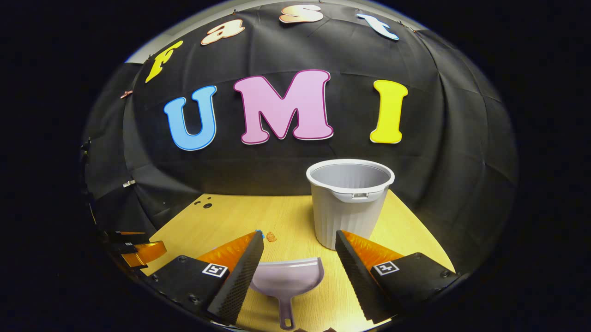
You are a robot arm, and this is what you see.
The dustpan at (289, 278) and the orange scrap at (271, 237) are 0.176 meters apart.
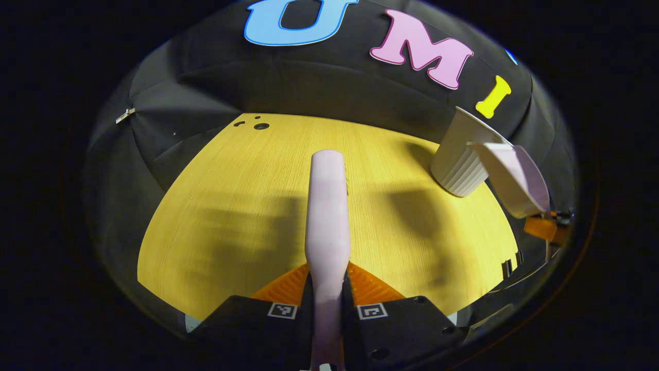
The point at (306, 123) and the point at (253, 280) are 0.530 meters apart.
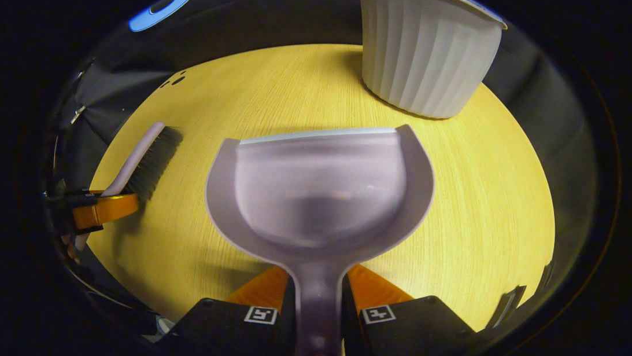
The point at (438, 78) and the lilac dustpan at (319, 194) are 0.209 meters apart.
